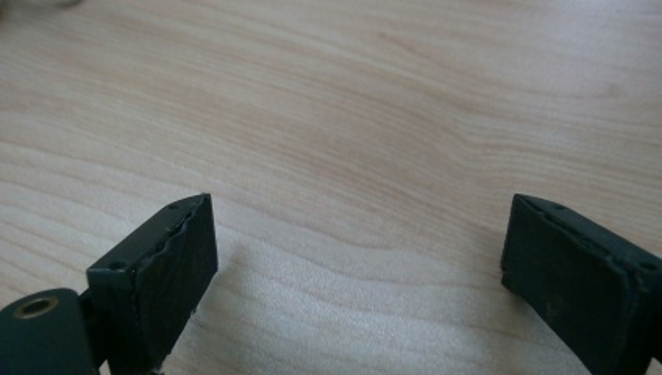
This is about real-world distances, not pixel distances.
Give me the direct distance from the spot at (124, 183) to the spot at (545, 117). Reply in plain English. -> The straight-line distance between the spot at (124, 183) and the spot at (545, 117) is 0.157 metres.
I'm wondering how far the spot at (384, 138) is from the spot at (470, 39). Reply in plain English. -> The actual distance between the spot at (470, 39) and the spot at (384, 138) is close to 0.070 metres.
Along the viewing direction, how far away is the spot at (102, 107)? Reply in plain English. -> Seen from the camera, the spot at (102, 107) lies at a depth of 0.137 metres.
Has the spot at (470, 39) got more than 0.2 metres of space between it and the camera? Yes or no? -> no
